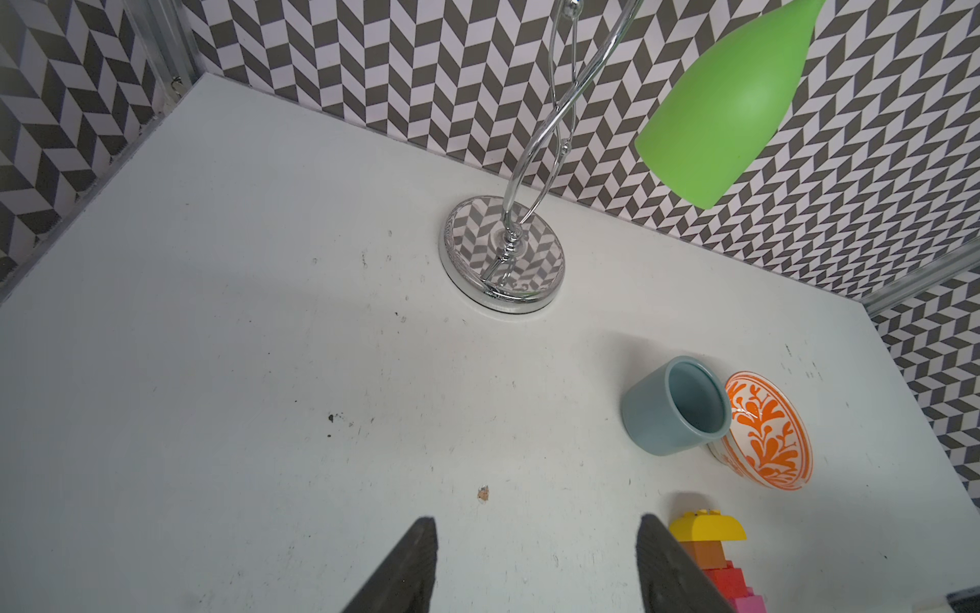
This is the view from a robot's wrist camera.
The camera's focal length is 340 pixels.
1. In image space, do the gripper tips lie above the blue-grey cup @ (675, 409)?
no
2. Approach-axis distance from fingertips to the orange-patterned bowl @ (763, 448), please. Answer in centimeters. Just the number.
22.8
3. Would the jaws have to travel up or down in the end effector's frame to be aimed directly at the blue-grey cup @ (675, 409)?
down
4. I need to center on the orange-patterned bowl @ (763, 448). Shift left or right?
right
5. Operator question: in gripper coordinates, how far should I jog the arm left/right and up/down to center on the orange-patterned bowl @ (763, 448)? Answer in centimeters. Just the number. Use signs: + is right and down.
27.3, 19.7
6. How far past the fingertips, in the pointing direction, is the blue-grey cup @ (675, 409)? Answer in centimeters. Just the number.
17.4
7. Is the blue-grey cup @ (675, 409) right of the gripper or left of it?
right
